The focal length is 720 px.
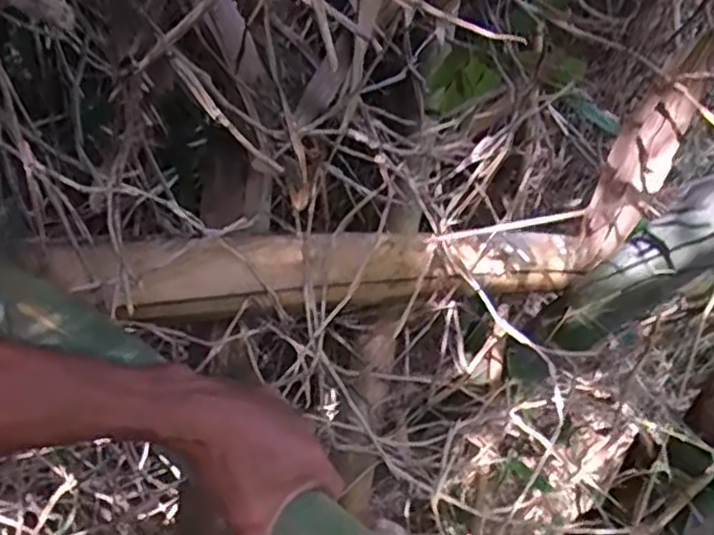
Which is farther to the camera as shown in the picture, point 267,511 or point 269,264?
point 269,264

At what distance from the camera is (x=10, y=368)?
0.35 m

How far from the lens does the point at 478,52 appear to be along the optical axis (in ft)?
2.69

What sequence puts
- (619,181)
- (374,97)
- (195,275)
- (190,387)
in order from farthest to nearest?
(619,181), (374,97), (195,275), (190,387)

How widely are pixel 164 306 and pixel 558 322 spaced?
0.56 m

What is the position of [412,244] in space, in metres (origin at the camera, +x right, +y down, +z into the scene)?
(0.061, -0.025, 0.784)

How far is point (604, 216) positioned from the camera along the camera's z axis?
81.8 cm

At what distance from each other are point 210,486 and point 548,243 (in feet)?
2.20

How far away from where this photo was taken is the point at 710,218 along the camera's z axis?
0.77m

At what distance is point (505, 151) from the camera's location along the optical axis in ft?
2.32

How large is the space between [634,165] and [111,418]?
611mm

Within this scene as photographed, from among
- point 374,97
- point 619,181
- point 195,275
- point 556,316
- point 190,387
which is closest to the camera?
point 190,387

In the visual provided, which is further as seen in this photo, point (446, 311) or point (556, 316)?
point (556, 316)

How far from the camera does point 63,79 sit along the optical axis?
2.285 ft

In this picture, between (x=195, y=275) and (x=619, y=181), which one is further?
(x=619, y=181)

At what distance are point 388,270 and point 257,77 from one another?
0.823 feet

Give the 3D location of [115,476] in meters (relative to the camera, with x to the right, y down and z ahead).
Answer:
(-0.505, 0.438, 1.507)

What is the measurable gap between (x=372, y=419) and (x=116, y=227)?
0.54 metres

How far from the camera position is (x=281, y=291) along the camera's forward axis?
26.50 inches

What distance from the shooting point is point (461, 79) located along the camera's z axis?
2.706 feet

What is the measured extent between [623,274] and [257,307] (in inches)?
18.40

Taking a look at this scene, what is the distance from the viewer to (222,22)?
0.51 m

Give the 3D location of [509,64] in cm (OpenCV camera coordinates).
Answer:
(16.7, -22.3, 78.3)
